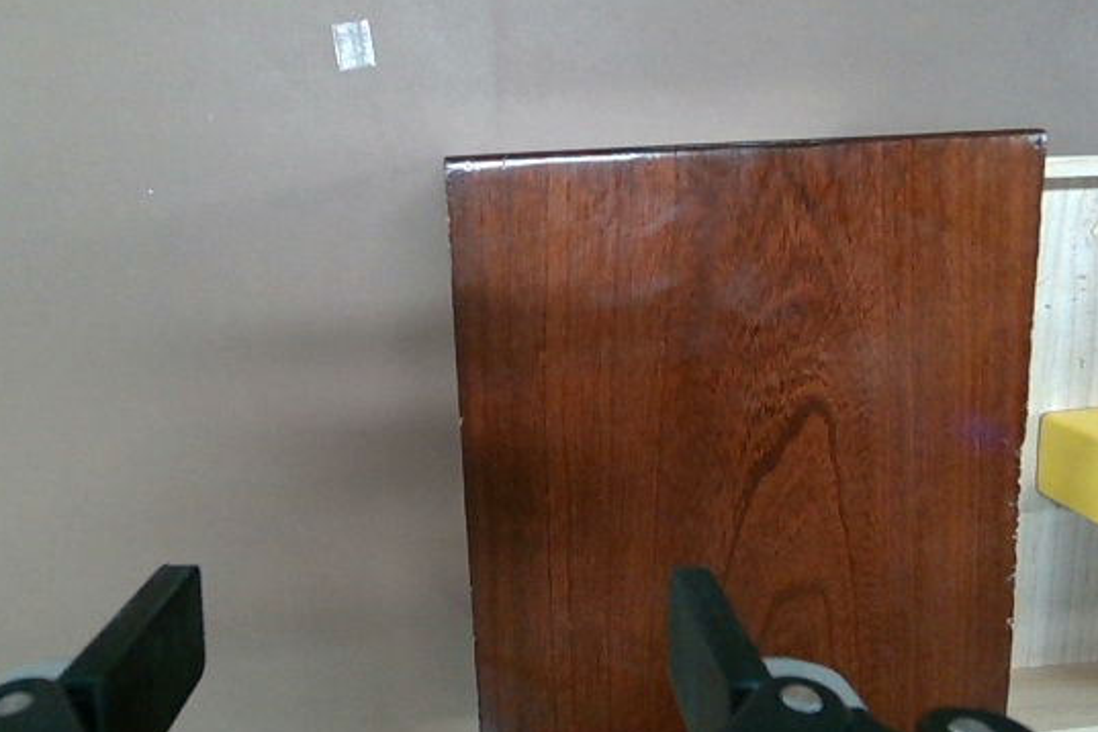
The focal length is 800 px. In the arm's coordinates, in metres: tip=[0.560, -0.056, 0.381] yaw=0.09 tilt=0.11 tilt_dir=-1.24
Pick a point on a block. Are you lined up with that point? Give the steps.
Block: pixel (1086, 444)
Spot straight below the gripper: (451, 360)
Error right in the picture ≈ 0.340 m
Error up in the picture ≈ -0.076 m
Picture right, in the arm's axes = (cos(yaw), sin(yaw)) = (cos(0.09), sin(0.09)) = (0.996, 0.090)
Picture up, in the arm's axes = (-sin(yaw), cos(yaw)) = (-0.090, 0.996)
Move = error right × picture right + error up × picture up = 0.340 × (0.996, 0.090) + (-0.076) × (-0.090, 0.996) = (0.345, -0.045) m
Target = tip + move = (0.560, -0.056) + (0.345, -0.045) = (0.905, -0.101) m
Distance to move = √(0.345² + (-0.045)²) = 0.348 m
Lined up (within 0.02 m)? 0.348 ≥ 0.02, so no
